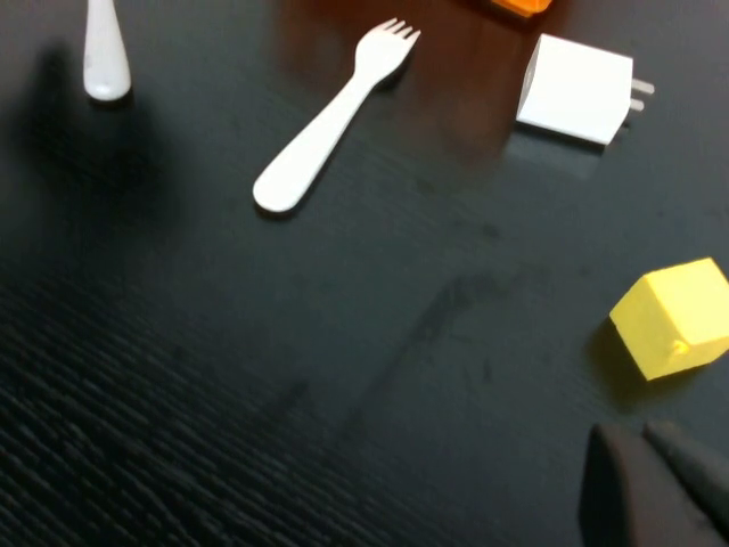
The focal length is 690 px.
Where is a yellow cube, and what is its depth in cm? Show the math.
Position in the image: (672, 317)
Endpoints: (660, 269), (688, 368)
Apparent size = √((688 − 660)² + (368 − 269)²) = 103 px
Physical size ≈ 4.7 cm
Distance = focal length × physical size / apparent size = 690 × 4.7 / 103 = 31.5 cm
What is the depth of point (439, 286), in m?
0.324
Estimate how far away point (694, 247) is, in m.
0.359
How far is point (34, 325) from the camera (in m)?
0.286
